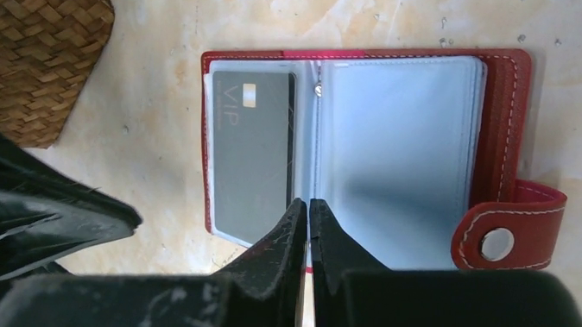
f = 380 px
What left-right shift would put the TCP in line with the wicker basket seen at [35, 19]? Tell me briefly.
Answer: Around 0.172 m to the left.
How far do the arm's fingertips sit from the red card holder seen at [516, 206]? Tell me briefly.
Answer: Looks like 0.075 m.
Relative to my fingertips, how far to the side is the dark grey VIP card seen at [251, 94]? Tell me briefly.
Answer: 0.028 m to the left, approximately.
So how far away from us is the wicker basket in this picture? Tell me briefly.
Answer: 0.229 m, roughly.
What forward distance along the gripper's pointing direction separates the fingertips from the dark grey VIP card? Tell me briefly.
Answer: That'd be 0.053 m.
